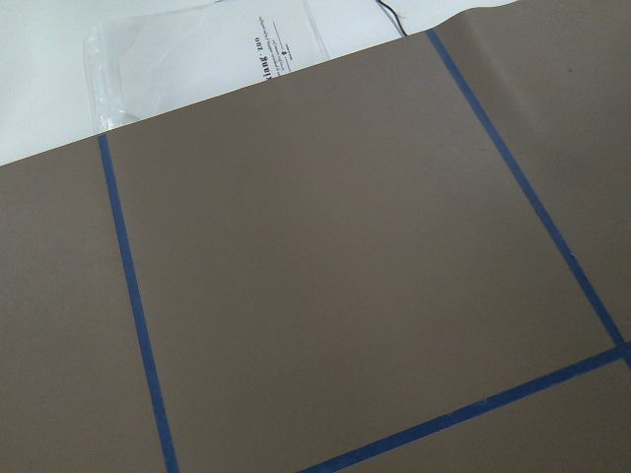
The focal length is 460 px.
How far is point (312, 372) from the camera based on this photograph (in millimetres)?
408

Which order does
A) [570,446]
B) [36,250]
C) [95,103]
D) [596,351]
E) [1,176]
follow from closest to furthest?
[570,446], [596,351], [36,250], [1,176], [95,103]

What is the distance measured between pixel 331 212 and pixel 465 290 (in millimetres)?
149

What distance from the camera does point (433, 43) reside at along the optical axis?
537mm

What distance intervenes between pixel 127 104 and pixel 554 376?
24.31 inches

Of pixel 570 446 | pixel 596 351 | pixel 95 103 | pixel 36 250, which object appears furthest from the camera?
pixel 95 103

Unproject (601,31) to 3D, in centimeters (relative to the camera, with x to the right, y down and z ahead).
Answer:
(33.3, -24.3, 53.1)

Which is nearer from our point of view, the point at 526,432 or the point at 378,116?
the point at 526,432

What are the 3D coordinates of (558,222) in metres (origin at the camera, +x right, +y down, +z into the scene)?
(0.236, -0.017, 0.447)

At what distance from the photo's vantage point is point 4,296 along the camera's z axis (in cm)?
45.2

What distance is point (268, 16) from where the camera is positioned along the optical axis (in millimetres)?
698

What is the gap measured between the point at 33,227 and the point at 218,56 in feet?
1.16

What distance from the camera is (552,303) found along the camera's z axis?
0.42 m

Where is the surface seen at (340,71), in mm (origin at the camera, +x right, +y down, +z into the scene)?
(28, -194, 530)

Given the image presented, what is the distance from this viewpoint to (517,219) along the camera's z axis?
0.45 meters

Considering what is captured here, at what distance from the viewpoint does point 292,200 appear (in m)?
0.47

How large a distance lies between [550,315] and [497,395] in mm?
89

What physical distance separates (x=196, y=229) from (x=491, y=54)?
1.265 feet

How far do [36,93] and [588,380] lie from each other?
2.564 ft

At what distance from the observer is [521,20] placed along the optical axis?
1.781ft

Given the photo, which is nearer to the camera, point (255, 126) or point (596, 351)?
point (596, 351)

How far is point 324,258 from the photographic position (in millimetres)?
447

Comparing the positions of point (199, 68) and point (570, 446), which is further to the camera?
point (199, 68)
